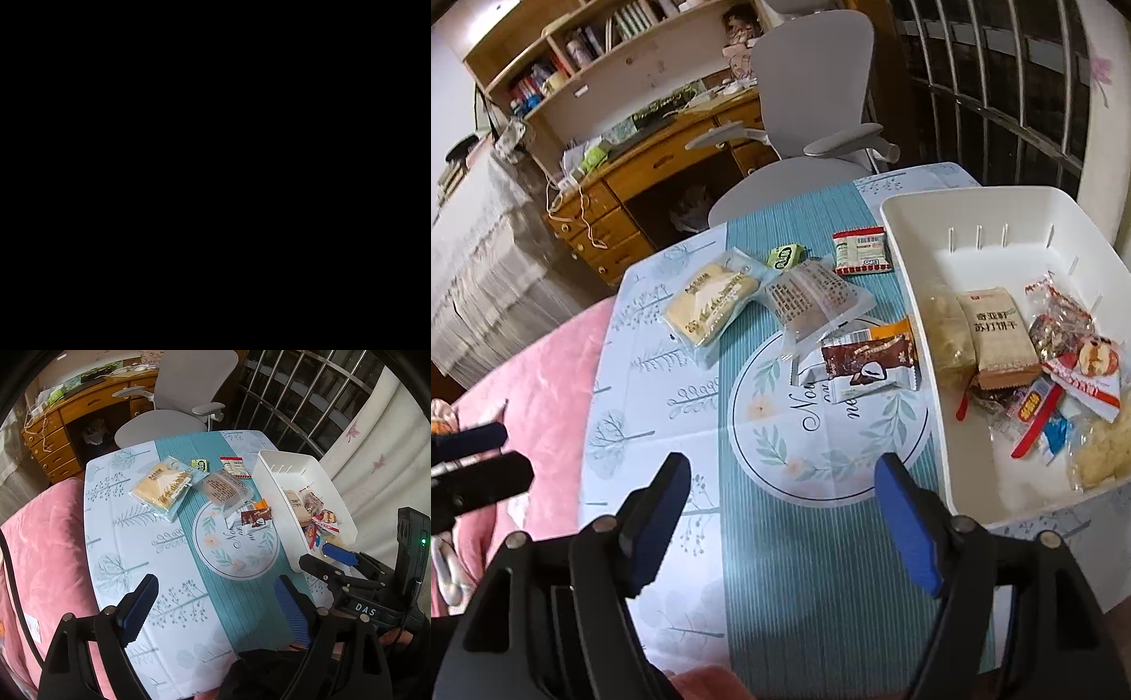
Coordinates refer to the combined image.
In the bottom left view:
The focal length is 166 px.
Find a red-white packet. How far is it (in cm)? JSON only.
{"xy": [236, 466], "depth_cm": 43.9}
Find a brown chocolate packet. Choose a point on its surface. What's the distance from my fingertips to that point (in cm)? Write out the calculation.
Where the fingertips would meet: pixel (214, 575), depth ≈ 13.1 cm
Brown chocolate packet: pixel (256, 517), depth ≈ 36.5 cm
Ahead = object depth - fingertip depth = 36.5 - 13.1 = 23.4 cm
Right of the fingertips ≈ 9.4 cm
Down from the fingertips ≈ -6.9 cm
Distance = √(ahead² + right² + down²) = √(23.4² + 9.4² + (-6.9)²) = 26.1 cm
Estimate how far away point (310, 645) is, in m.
0.053
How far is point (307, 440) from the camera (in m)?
0.559
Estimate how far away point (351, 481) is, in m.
0.365
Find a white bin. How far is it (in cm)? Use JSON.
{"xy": [272, 479], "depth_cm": 35.3}
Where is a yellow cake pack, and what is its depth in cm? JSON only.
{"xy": [162, 489], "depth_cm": 34.5}
